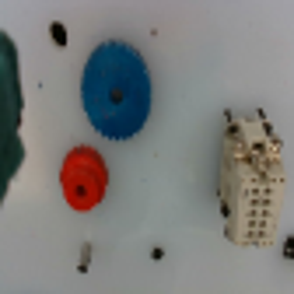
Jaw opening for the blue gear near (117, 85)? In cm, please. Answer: 7.0
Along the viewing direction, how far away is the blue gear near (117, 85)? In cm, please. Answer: 26.2
